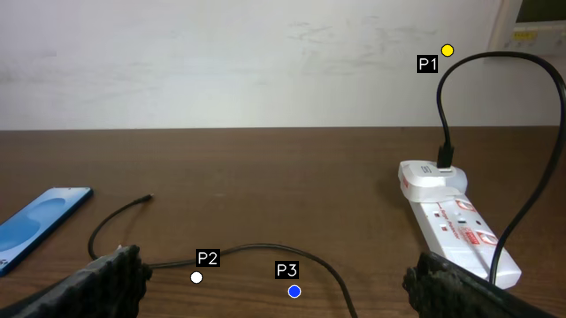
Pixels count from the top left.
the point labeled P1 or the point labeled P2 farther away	the point labeled P1
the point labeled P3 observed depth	27.8 centimetres
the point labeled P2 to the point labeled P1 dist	56.1 centimetres
